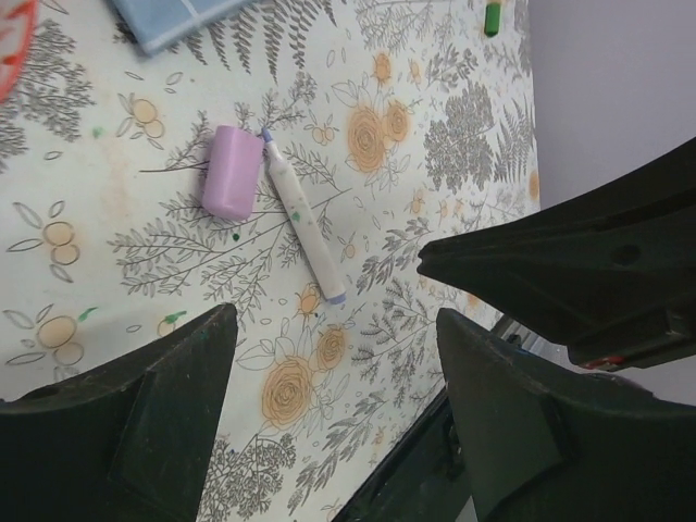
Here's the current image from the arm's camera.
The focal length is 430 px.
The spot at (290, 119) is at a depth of 9.4 inches.
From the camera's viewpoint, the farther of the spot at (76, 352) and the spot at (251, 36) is the spot at (251, 36).
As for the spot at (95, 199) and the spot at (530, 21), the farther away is the spot at (530, 21).
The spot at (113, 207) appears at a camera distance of 6.7 inches.
